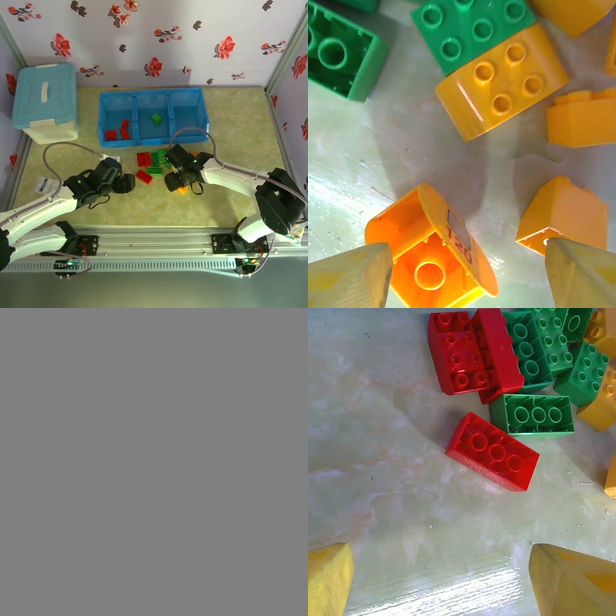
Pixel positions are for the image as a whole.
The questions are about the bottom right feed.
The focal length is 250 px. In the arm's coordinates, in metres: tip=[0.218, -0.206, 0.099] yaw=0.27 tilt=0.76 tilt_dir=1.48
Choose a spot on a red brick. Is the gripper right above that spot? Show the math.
Red brick: pixel (493, 451)
Going straight down, the gripper lands at: (402, 526)
Gap right in the picture ≈ 0.062 m
Gap up in the picture ≈ 0.055 m
Picture right, in the arm's axes = (cos(yaw), sin(yaw)) = (cos(0.27), sin(0.27)) = (0.964, 0.267)
Picture up, in the arm's axes = (-sin(yaw), cos(yaw)) = (-0.267, 0.964)
Move = gap right × picture right + gap up × picture up = 0.062 × (0.964, 0.267) + 0.055 × (-0.267, 0.964) = (0.045, 0.070) m
Target = tip + move = (0.218, -0.206) + (0.045, 0.070) = (0.263, -0.136) m
Distance to move = √(0.045² + 0.070²) = 0.083 m
Lined up (within 0.02 m)? 0.083 ≥ 0.02, so no
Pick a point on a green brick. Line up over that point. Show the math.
Green brick: pixel (539, 416)
Going straight down, the gripper lands at: (402, 526)
Gap right in the picture ≈ 0.103 m
Gap up in the picture ≈ 0.088 m
Picture right, in the arm's axes = (cos(yaw), sin(yaw)) = (cos(0.27), sin(0.27)) = (0.964, 0.267)
Picture up, in the arm's axes = (-sin(yaw), cos(yaw)) = (-0.267, 0.964)
Move = gap right × picture right + gap up × picture up = 0.103 × (0.964, 0.267) + 0.088 × (-0.267, 0.964) = (0.076, 0.112) m
Target = tip + move = (0.218, -0.206) + (0.076, 0.112) = (0.294, -0.094) m
Distance to move = √(0.076² + 0.112²) = 0.135 m
Lined up before moving (within 0.02 m)? 0.135 ≥ 0.02, so no
